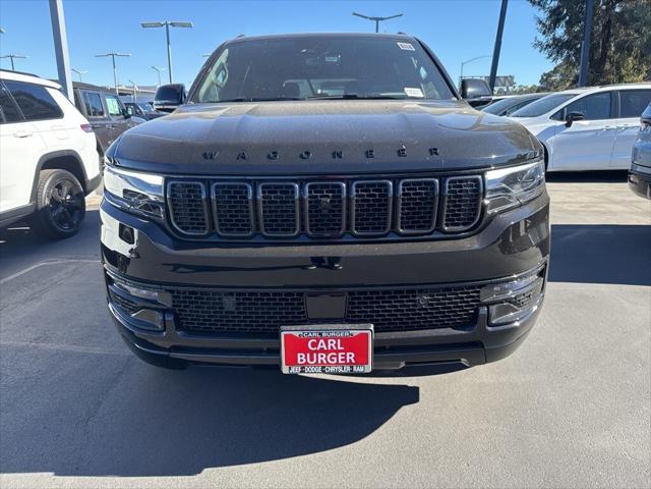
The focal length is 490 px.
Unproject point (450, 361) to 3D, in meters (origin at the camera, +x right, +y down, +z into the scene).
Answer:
(0.53, 0.49, 2.07)

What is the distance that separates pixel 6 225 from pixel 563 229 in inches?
249

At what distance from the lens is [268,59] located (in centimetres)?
349

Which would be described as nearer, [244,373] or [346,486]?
[346,486]

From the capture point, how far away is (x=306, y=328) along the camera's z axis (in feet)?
6.42

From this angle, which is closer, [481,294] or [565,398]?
[481,294]

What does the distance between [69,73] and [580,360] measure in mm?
10264

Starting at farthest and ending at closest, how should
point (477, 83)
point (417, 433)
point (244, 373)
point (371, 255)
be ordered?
point (477, 83)
point (244, 373)
point (417, 433)
point (371, 255)

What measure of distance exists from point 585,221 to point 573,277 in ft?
8.02

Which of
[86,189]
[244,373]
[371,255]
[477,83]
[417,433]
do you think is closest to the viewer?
[371,255]

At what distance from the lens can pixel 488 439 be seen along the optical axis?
236 centimetres

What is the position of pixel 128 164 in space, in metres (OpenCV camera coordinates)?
(-0.83, -0.34, 2.07)

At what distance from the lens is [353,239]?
6.41 feet

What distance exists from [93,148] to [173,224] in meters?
5.27

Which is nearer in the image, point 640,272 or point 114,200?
point 114,200

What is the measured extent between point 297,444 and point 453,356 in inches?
34.7

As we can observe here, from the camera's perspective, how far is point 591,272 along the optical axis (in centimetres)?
465

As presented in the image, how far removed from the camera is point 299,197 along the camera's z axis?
6.26 feet

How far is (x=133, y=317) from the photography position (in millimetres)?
2121

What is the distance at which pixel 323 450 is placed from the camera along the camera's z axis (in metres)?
2.31

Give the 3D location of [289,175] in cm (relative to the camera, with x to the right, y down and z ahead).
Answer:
(-14, -27, 191)

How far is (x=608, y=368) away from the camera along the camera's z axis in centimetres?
295

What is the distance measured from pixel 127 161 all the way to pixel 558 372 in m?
2.62
